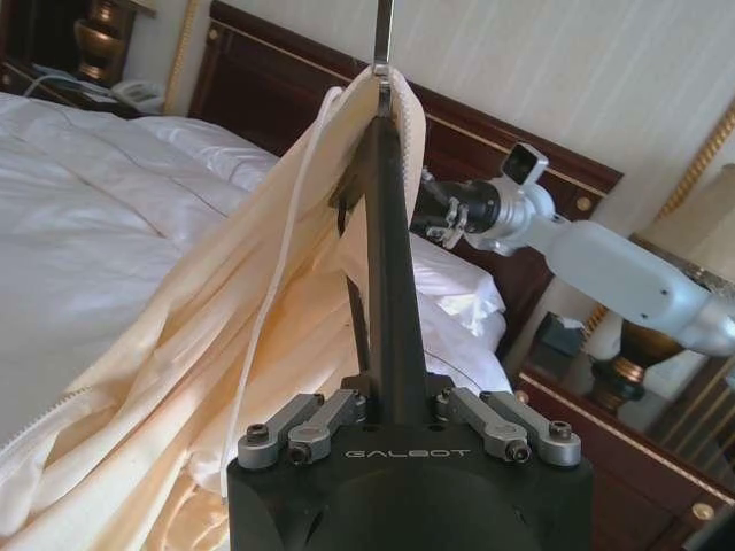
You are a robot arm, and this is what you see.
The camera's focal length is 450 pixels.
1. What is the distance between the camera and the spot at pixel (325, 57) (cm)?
about 192.7cm
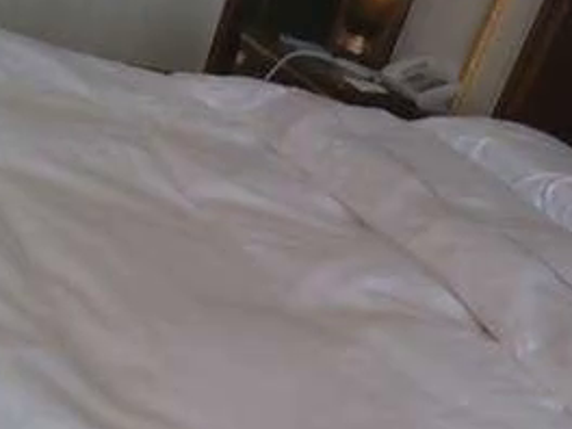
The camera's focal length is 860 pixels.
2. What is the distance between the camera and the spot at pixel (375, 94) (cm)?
about 233.4cm
